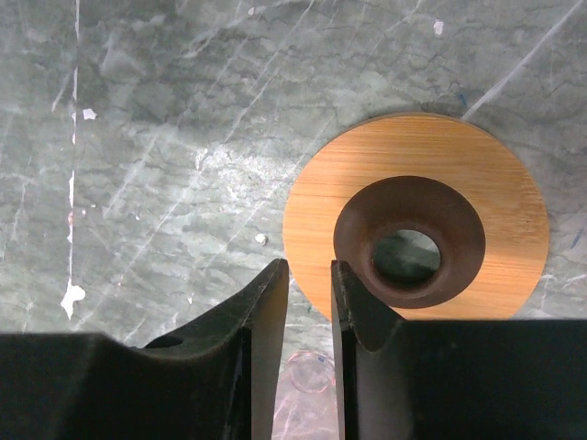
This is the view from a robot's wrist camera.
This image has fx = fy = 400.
fingertip distance (the wooden disc at [410, 144]) ... 2.6 in
